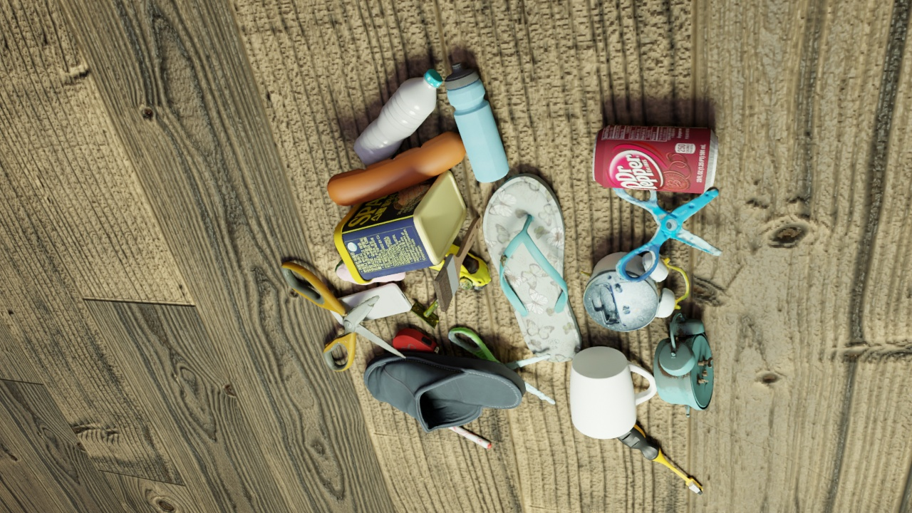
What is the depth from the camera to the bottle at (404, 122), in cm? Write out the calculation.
Edge pixels: (438, 73), (361, 160)
True size across the line of sight ≈ 13.0 cm
Apparent size = sqrt((438 - 361)^2 + (160 - 73)^2) = 116 px
Focal length ≈ 650 px
Distance = focal length * true size / apparent size = 650 * 13.0 / 116 = 72.8 cm
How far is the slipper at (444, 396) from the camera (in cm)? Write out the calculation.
Edge pixels: (364, 381), (522, 400)
True size across the line of sight ≈ 22.1 cm
Apparent size = sqrt((522 - 364)^2 + (400 - 381)^2) = 159 px
Distance = focal length * true size / apparent size = 650 * 22.1 / 159 = 90.3 cm
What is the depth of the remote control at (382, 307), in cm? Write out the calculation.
Edge pixels: (347, 309), (405, 295)
True size across the line of sight ≈ 8.3 cm
Apparent size = sqrt((405 - 347)^2 + (309 - 295)^2) = 60 px
Distance = focal length * true size / apparent size = 650 * 8.3 / 60 = 89.9 cm
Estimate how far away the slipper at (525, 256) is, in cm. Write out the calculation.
Edge pixels: (522, 174), (550, 361)
True size across the line of sight ≈ 22.8 cm
Apparent size = sqrt((550 - 522)^2 + (361 - 174)^2) = 189 px
Distance = focal length * true size / apparent size = 650 * 22.8 / 189 = 78.4 cm
